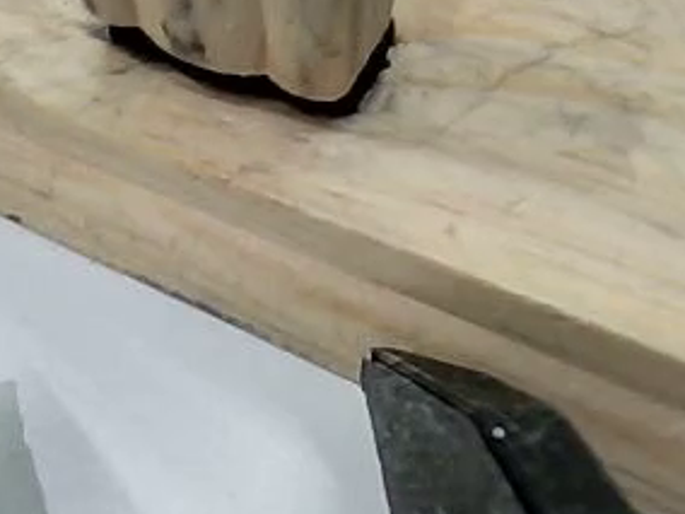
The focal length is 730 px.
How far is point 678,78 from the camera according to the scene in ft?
0.379

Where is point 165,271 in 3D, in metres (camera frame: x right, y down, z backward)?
(-0.028, 0.002, -0.112)

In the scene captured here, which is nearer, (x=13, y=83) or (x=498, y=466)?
(x=498, y=466)

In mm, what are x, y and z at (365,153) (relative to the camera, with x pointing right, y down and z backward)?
(3, -13, -99)

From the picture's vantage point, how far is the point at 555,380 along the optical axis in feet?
0.302

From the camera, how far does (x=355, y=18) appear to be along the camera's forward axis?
0.096m

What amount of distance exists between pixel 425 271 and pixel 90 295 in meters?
0.055

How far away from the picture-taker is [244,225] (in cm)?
9.8

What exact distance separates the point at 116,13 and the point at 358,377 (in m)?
0.063

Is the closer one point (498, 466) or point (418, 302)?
point (498, 466)

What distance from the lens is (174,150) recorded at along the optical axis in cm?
9.7

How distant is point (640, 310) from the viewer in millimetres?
86

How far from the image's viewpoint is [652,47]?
12.0 centimetres

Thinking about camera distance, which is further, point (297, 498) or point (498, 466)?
point (297, 498)

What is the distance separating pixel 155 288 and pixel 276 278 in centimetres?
2.5

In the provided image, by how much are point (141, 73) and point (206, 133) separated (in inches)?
0.64

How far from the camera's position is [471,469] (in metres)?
0.072

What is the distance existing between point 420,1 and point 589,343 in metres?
0.063

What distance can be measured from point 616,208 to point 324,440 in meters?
0.046

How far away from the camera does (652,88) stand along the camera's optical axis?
113mm

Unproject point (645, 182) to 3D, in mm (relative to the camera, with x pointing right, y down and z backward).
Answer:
(36, -9, -100)
